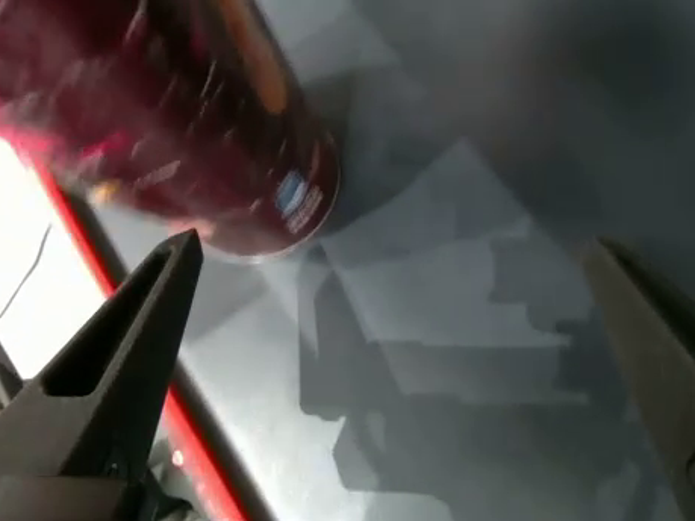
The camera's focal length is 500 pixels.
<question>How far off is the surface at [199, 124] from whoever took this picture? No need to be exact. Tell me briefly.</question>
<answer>Its depth is about 0.10 metres.</answer>
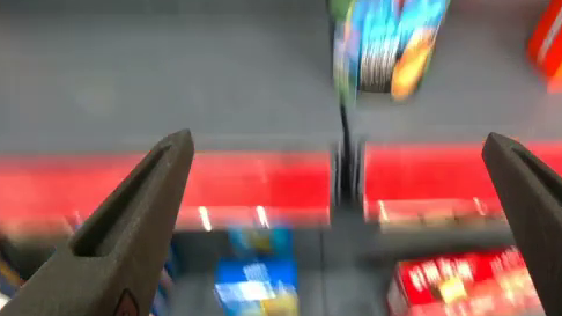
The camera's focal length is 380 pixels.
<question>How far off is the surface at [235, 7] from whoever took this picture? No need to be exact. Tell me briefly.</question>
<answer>Its depth is about 0.33 metres.</answer>
